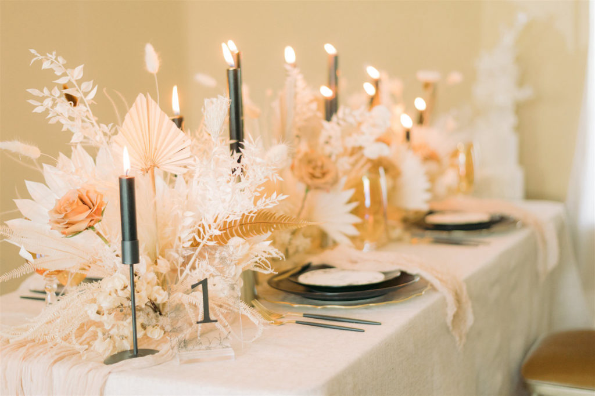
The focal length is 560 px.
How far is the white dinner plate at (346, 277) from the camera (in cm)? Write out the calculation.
Endpoints: (299, 275), (384, 280)
Actual span ≈ 17.6 cm
Span in the image = √((384 − 299)² + (280 − 275)²) = 85 px
Distance = focal length × actual span ÷ span in the image = 560 × 17.6 ÷ 85 = 116.0 cm
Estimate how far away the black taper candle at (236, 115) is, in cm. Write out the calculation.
Endpoints: (234, 67), (236, 153)
Actual span ≈ 16.7 cm
Span in the image = √((236 − 234)² + (153 − 67)²) = 86 px
Distance = focal length × actual span ÷ span in the image = 560 × 16.7 ÷ 86 = 108.7 cm
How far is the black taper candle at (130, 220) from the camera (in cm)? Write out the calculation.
Endpoints: (127, 176), (130, 265)
Actual span ≈ 12.4 cm
Span in the image = √((130 − 127)² + (265 − 176)²) = 89 px
Distance = focal length × actual span ÷ span in the image = 560 × 12.4 ÷ 89 = 78.0 cm
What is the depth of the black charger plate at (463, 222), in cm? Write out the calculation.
Endpoints: (422, 219), (508, 218)
Actual span ≈ 27.6 cm
Span in the image = √((508 − 422)² + (219 − 218)²) = 86 px
Distance = focal length × actual span ÷ span in the image = 560 × 27.6 ÷ 86 = 179.7 cm
